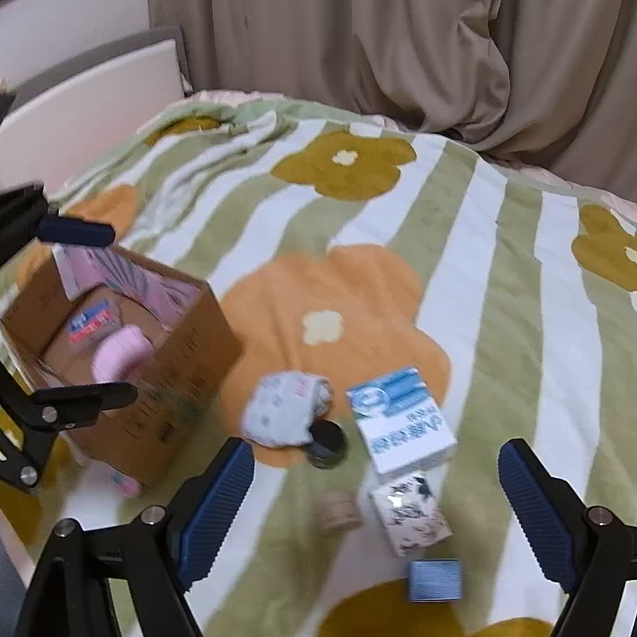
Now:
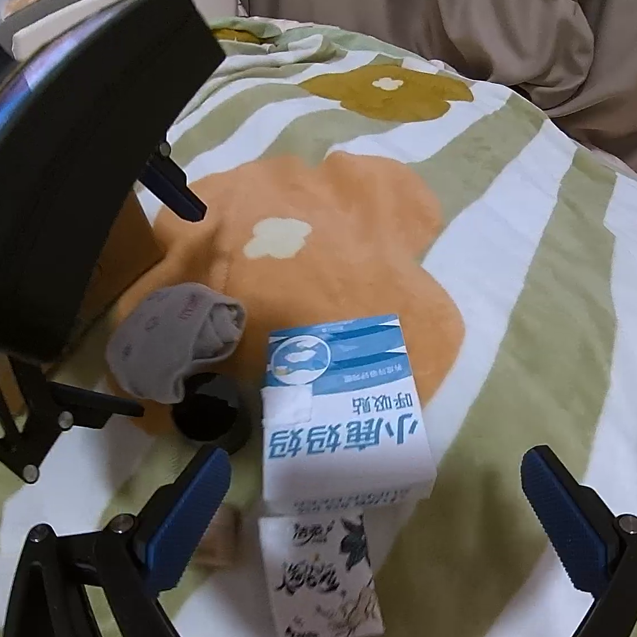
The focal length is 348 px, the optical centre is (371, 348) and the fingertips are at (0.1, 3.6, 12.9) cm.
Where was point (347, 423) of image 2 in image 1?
[407, 427]
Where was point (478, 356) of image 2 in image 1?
[462, 377]
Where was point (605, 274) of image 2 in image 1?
[536, 296]
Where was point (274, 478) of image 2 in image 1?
[380, 463]
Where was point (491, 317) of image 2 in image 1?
[465, 352]
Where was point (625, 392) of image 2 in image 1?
[554, 376]
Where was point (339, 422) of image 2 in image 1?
[403, 427]
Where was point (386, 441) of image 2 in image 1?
[429, 431]
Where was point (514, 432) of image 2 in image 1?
[490, 415]
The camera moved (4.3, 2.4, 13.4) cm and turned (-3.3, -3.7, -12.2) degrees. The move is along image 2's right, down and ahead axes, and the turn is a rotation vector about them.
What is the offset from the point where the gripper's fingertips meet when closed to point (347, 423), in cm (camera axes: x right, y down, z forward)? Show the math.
Match in image 1: (407, 427)
Lens distortion: small
With the camera's turn undone = (407, 427) rotated by (3.3, 3.7, 12.2) degrees = (414, 415)
Disparity in x = 414 - 347 = 67 px
Pixels from centre = 414 - 371 = 43 px
Depth = (focal length × move right - pixels from centre × move ahead) / disparity = (348 × 4.3 - 43 × 13.4) / 67 = (1496.4 - 576.2) / 67 = 920.2 / 67 = 13.7 cm
Right of the camera = (x - centre x) × depth / focal length = (347 - 371) × 13.7 / 348 = -0.9 cm
Down from the camera = (y - centre y) × depth / focal length = (423 - 348) × 13.7 / 348 = 3.0 cm
Offset = (right, down, depth) - fingertips = (-0.9, 3.0, 13.7) - (0.1, 3.6, 12.9) = (-1.0, -0.6, 0.8) cm
Between the fingers? maybe
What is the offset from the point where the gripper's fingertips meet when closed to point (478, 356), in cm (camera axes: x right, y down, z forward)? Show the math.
Match in image 1: (462, 377)
Lens distortion: too large to triangulate
Depth by eye ≈ 17.9 cm
Right of the camera ≈ 5.7 cm
Down from the camera ≈ 0.5 cm
Offset = (right, down, depth) - fingertips = (5.7, 0.5, 17.9) - (0.1, 3.6, 12.9) = (5.6, -3.1, 5.0) cm
Between the fingers? no
